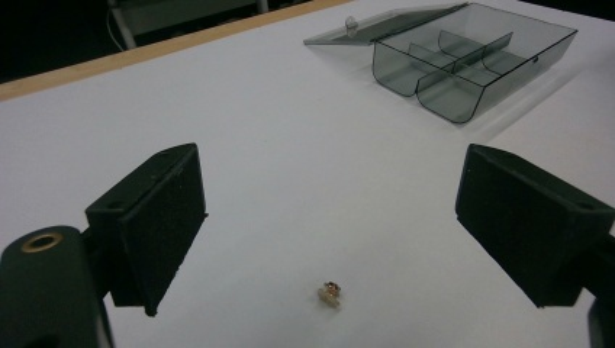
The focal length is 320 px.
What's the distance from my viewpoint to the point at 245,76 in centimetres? 37.9 cm.
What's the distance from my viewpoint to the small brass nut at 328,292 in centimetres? 18.1 cm.
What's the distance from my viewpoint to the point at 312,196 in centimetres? 24.1 cm.
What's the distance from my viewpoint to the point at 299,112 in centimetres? 32.2 cm.
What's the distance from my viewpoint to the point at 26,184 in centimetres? 26.0 cm.
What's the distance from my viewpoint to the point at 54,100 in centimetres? 35.4 cm.
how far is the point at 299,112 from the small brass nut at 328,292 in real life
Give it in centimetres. 19.3 cm.
